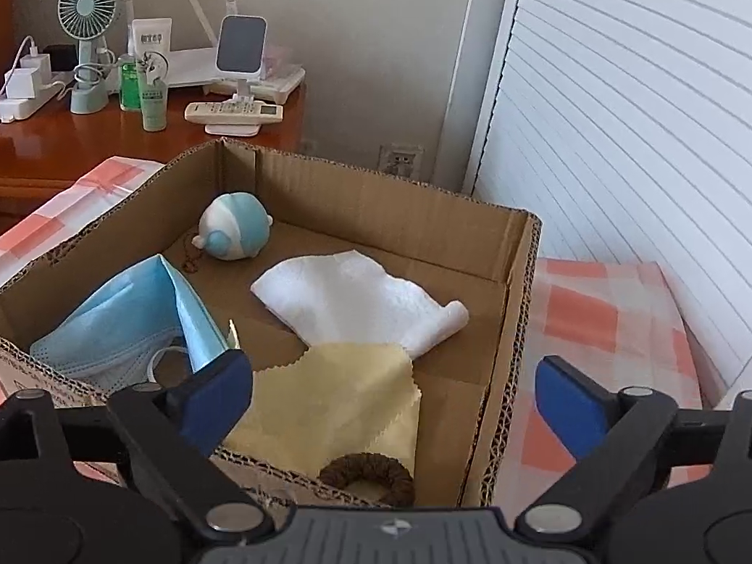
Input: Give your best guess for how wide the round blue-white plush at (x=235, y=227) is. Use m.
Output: 0.047
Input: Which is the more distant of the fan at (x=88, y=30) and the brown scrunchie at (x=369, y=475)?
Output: fan
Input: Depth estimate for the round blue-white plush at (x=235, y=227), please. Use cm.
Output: 33.7
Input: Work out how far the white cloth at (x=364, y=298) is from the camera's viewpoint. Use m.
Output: 0.335
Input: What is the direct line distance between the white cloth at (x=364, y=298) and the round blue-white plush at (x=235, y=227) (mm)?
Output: 95
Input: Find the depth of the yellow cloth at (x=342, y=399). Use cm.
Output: 26.1
